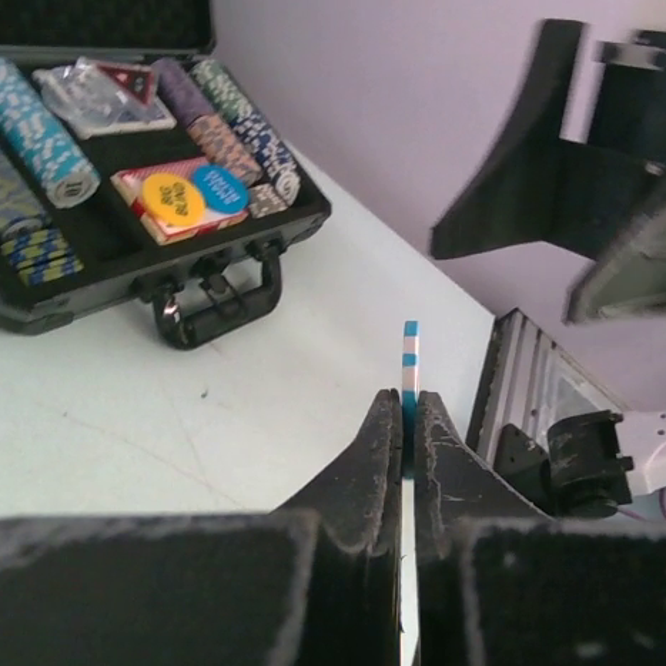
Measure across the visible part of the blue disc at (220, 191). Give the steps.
Real size ≈ 5.0 cm
Edge pixels: (197, 168), (240, 210)
Size in the image = sqrt((240 - 197)^2 + (210 - 168)^2) = 60 px
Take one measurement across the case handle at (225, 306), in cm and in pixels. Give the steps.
Real size ≈ 5.1 cm
Edge pixels: (211, 274), (236, 328)
Size in the image = sqrt((236 - 211)^2 + (328 - 274)^2) = 60 px
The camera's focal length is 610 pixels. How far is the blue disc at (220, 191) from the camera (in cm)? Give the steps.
Depth = focal length * real size / size in the image = 610 * 5.0 / 60 = 50.8 cm
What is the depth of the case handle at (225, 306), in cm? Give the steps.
Depth = focal length * real size / size in the image = 610 * 5.1 / 60 = 51.9 cm
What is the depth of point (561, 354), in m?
0.878
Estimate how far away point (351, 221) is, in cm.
73.8
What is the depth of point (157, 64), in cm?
56.1
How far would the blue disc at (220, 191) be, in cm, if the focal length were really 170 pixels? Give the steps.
Depth = focal length * real size / size in the image = 170 * 5.0 / 60 = 14.2 cm
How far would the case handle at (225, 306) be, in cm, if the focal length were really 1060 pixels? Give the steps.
Depth = focal length * real size / size in the image = 1060 * 5.1 / 60 = 90.1 cm
